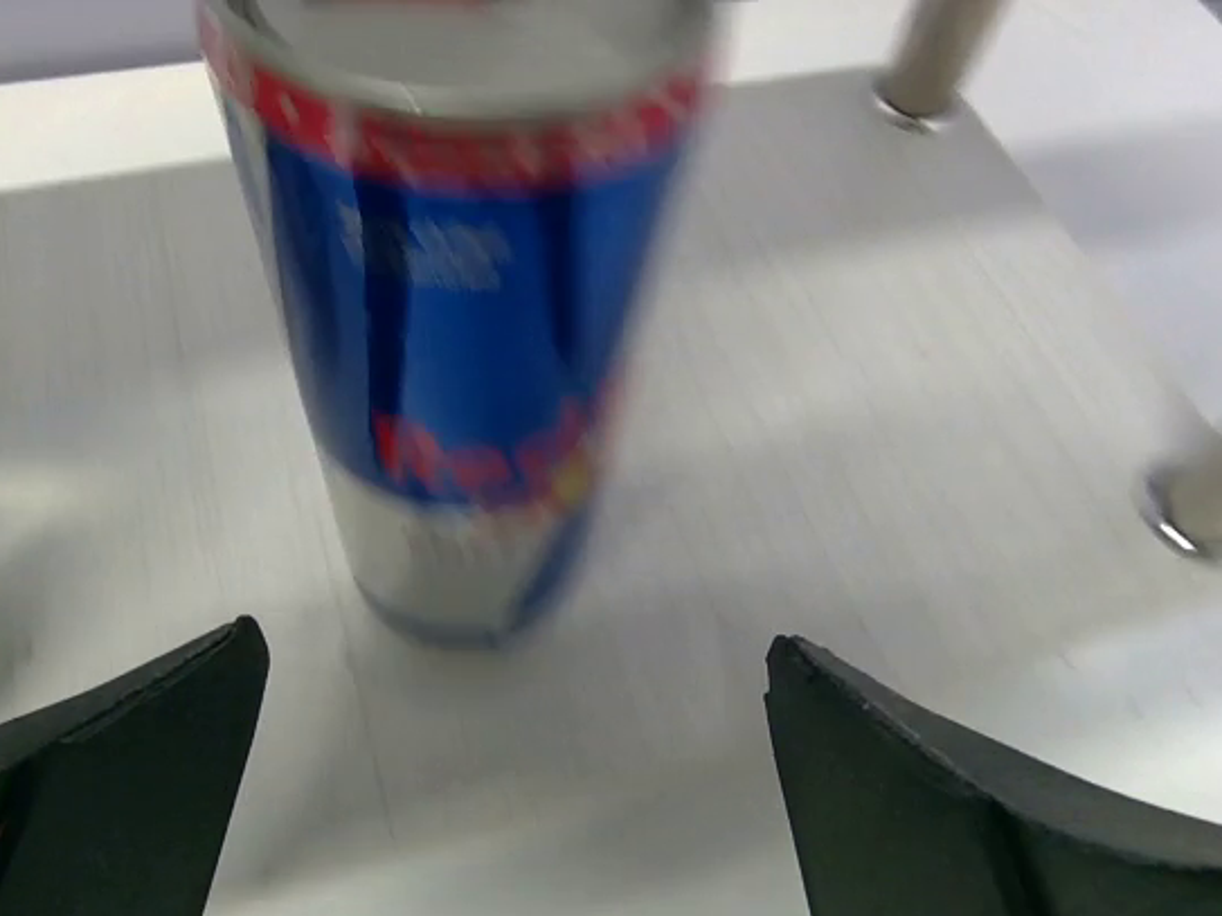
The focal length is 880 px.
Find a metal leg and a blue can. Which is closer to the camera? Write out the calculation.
Metal leg: at (948, 32), depth ~ 25.7 cm
Blue can: at (457, 167), depth ~ 7.7 cm
Depths: 7.7 < 25.7
Closer to the camera: blue can
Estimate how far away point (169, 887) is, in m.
0.114
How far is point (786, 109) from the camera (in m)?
0.276
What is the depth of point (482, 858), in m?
0.232
